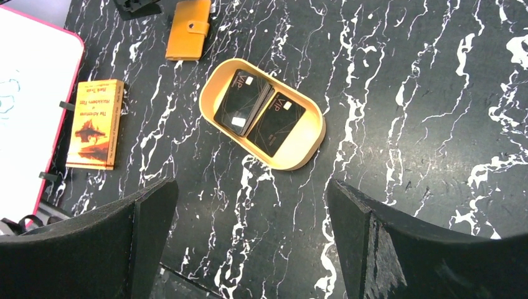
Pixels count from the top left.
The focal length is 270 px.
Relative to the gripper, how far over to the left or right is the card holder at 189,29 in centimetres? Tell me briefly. Roughly 11.6cm to the left.
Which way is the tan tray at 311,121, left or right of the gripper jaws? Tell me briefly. Right, that's it.
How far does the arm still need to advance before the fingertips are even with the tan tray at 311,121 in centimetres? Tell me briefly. 19.1cm more.
